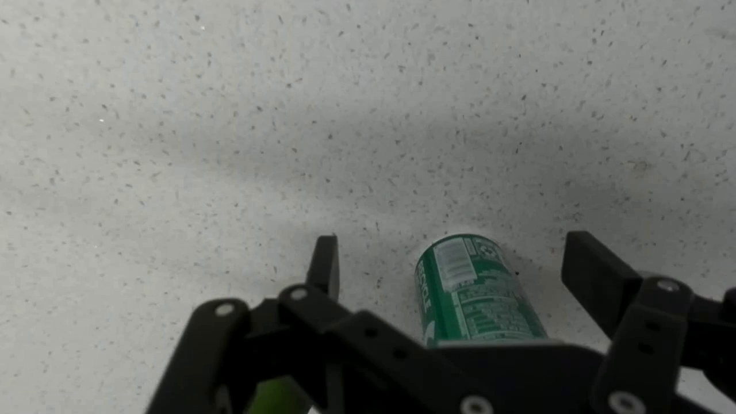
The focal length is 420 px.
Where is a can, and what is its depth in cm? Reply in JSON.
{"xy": [477, 293], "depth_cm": 19.9}
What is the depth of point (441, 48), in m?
0.206
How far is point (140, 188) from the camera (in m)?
0.237
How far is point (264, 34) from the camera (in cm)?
20.2
